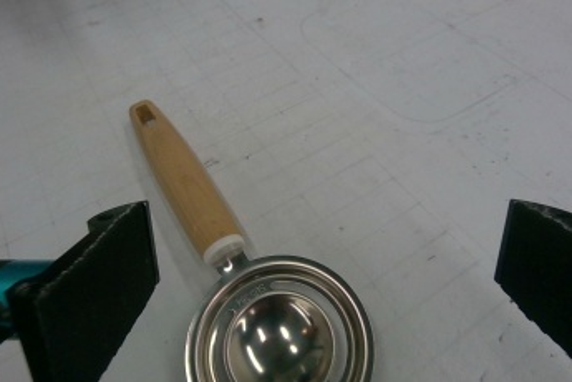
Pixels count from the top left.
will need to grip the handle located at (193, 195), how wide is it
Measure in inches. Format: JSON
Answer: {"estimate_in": 0.9}
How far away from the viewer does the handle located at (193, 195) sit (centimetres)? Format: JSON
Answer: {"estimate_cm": 17.1}
